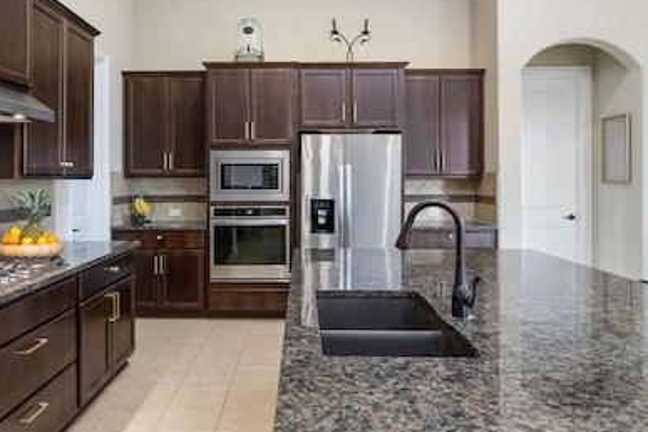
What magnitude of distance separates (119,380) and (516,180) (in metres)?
3.37

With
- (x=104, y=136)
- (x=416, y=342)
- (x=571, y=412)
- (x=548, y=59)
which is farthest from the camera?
(x=548, y=59)

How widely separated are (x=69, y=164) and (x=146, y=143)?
5.24ft

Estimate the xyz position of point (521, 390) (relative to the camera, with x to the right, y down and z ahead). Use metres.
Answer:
(0.34, 0.30, 0.91)

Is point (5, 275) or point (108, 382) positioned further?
point (108, 382)

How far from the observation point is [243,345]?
369 cm

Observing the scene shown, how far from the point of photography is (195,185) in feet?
15.1

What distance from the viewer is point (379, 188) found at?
412cm

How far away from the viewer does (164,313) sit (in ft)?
14.1

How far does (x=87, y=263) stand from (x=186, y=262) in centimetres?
177

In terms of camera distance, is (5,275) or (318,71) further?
(318,71)

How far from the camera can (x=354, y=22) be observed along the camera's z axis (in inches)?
180

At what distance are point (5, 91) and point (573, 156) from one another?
477 centimetres

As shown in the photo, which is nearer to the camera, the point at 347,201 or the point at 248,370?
the point at 248,370

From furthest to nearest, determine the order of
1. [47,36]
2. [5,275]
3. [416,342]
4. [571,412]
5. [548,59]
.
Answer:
[548,59], [47,36], [5,275], [416,342], [571,412]

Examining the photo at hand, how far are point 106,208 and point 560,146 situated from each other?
4.28 meters

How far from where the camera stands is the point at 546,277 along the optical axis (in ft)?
6.38

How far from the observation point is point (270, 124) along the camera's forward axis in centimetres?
413

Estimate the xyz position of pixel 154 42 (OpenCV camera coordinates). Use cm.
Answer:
(-168, -172, 454)

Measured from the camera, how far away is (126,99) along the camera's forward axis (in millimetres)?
4275

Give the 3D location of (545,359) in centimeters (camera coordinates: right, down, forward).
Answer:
(45, 29, 107)

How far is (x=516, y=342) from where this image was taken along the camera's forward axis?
1.17m

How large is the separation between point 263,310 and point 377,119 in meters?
1.94
